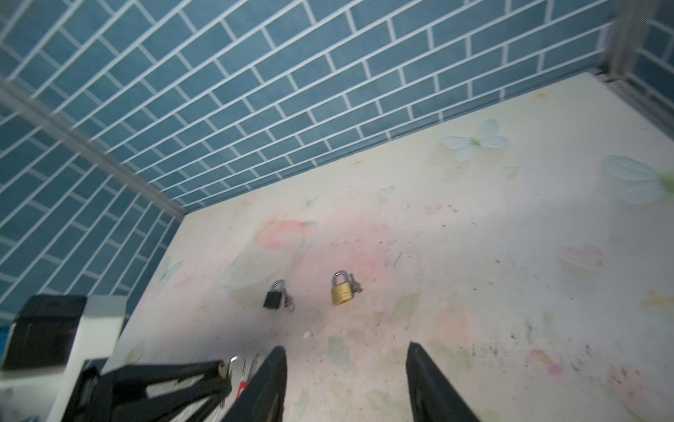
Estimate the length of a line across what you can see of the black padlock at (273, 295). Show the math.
Real size ≈ 5.3 cm
Edges: (271, 308), (277, 280)
Size in pixels = √((277 - 271)² + (308 - 280)²) = 29 px
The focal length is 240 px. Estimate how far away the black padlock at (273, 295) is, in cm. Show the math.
Distance from the camera = focal length · real size / size in pixels = 240 · 5.3 / 29 = 43.9 cm
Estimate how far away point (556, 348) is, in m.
0.255
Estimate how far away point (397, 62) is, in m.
0.471
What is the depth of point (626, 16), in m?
0.387
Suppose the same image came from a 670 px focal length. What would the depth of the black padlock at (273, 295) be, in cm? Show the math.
Distance from the camera = focal length · real size / size in pixels = 670 · 5.3 / 29 = 122.4 cm
